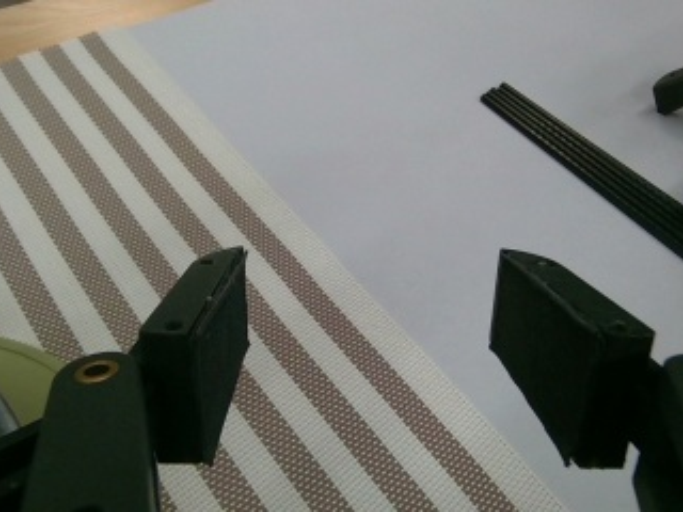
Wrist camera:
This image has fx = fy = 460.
Out of pixel (18, 199) and pixel (171, 37), closest to the camera is pixel (18, 199).
In terms of distance to the camera, between pixel (502, 163) and pixel (274, 265) the larger belongs to pixel (502, 163).
Of pixel (28, 120) and pixel (389, 58), the one sitting further away is pixel (389, 58).
From the viewpoint of this photo, pixel (22, 99) is 23.9 cm away.
Between pixel (274, 265) and pixel (389, 58), the distance is 16.5 cm.
